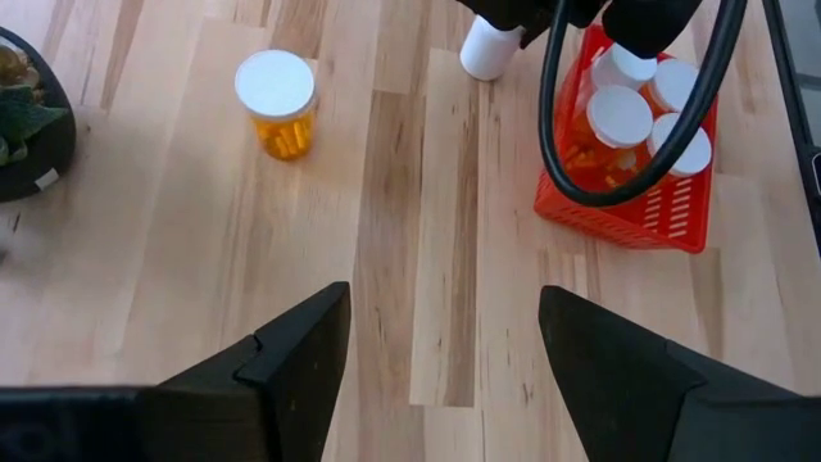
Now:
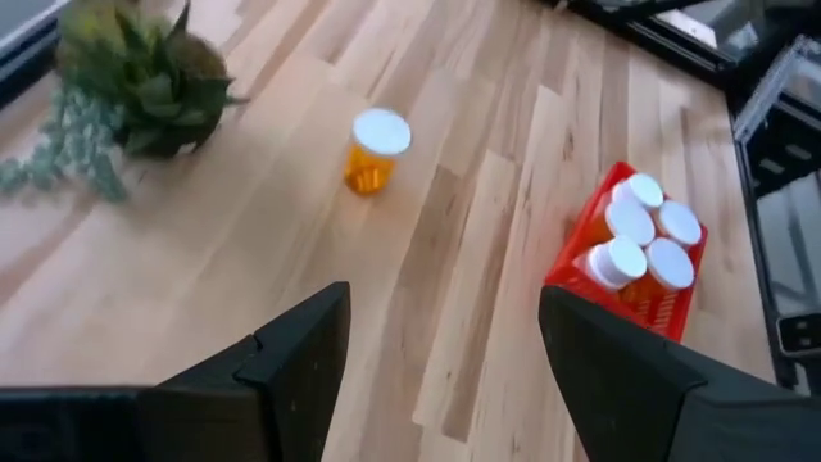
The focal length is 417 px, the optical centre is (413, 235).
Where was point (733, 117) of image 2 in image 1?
out of view
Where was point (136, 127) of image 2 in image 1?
out of view
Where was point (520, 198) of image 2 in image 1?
[483, 100]
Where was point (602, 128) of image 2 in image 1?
out of view
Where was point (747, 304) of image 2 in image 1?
[776, 149]
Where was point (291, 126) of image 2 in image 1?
[177, 96]
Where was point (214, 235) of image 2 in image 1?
[128, 266]
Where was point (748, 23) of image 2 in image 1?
out of view
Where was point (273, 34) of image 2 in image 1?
out of view
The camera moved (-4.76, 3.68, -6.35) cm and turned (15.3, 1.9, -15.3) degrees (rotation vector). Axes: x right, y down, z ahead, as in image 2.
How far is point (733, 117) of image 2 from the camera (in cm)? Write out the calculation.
In image 1: out of view, so can't triangulate
Depth by eye: about 63.6 cm
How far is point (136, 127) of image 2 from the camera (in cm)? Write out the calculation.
In image 1: out of view, so can't triangulate
Depth by eye: about 25.6 cm
